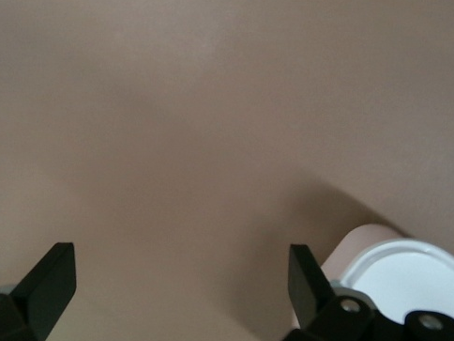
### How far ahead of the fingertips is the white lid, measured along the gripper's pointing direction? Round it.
7 inches

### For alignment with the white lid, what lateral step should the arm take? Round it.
right: 8 inches

